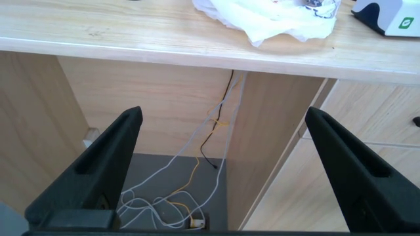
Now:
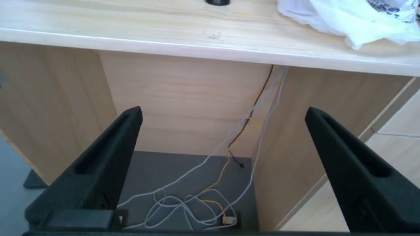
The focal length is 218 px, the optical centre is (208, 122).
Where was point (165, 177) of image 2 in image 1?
[134, 178]
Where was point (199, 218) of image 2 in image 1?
[166, 221]
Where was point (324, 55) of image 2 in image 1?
[208, 52]
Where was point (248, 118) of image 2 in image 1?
[214, 118]
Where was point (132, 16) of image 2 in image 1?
[13, 10]
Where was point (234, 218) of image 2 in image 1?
[202, 221]
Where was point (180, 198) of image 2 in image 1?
[148, 201]
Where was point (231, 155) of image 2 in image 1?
[203, 156]
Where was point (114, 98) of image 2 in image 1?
[77, 98]
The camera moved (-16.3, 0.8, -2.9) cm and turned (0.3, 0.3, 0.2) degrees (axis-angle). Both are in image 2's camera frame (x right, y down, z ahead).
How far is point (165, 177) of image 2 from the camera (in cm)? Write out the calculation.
Same point in image 1: (134, 178)
Lens distortion: small
Without the rotation = (134, 178) rotated by (-0.3, -0.3, -0.2) degrees = (133, 180)
Parallax in x = 133 - 165 = -32 px
Pixels from centre = 133 - 208 = -75 px
Depth = (focal length * move right - pixels from centre * move ahead) / parallax = (218 * (-16.3) - (-75) * (-2.9)) / (-32) = (-3553.4 - 217.5) / (-32) = -3770.9 / (-32) = 117.8 cm
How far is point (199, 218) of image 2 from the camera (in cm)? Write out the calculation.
Same point in image 1: (166, 221)
Lens distortion: small
Without the rotation = (166, 221) rotated by (-0.3, -0.3, -0.2) degrees = (165, 223)
Parallax in x = 165 - 199 = -34 px
Pixels from centre = 165 - 208 = -43 px
Depth = (focal length * move right - pixels from centre * move ahead) / parallax = (218 * (-16.3) - (-43) * (-2.9)) / (-34) = (-3553.4 - 124.7) / (-34) = -3678.1 / (-34) = 108.2 cm
